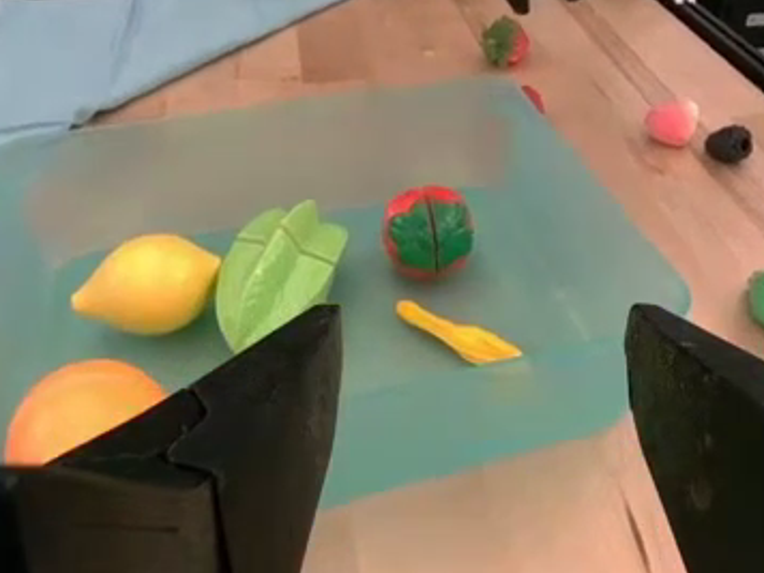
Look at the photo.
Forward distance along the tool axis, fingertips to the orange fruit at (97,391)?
It's 3.7 inches.

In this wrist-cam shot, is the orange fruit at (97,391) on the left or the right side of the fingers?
Left, no doubt.

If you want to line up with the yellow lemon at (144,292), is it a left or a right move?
Left, as far as I can tell.

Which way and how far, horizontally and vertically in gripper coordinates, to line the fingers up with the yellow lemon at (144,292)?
You'd move 5.0 inches left and 2.9 inches down.

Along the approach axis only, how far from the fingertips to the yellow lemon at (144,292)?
Around 6.4 inches to go.

